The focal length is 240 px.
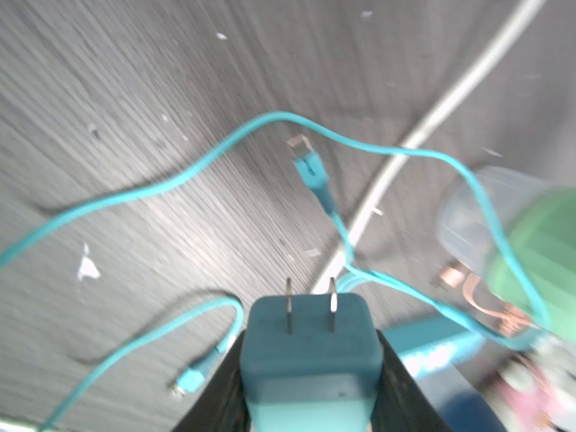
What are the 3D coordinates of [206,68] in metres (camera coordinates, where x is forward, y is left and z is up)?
(0.104, 0.034, 0.059)

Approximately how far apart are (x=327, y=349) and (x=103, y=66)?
12.2 cm

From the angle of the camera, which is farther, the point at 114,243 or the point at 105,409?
the point at 105,409

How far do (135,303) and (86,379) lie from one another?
0.195 feet

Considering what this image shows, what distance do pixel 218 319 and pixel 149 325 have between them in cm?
4.0

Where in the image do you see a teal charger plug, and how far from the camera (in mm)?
[310, 366], 65 mm

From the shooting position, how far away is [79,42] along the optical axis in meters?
0.091

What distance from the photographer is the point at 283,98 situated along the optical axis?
0.389ft

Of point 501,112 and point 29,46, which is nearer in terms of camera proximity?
point 29,46

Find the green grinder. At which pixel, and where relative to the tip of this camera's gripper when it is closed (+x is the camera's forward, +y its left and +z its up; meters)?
(568,269), offset (0.025, -0.147, 0.019)

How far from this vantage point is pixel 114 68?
0.096 metres

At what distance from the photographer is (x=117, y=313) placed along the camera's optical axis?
14.6 centimetres

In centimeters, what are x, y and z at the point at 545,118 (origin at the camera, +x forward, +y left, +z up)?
(18.8, -22.3, 7.9)

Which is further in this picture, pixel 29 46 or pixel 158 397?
pixel 158 397

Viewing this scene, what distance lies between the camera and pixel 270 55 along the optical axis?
0.108 meters

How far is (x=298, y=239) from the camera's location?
16.2cm

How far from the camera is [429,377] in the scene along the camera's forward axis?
300mm

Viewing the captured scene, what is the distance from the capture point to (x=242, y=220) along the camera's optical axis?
14.3 cm

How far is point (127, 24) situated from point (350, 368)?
131mm
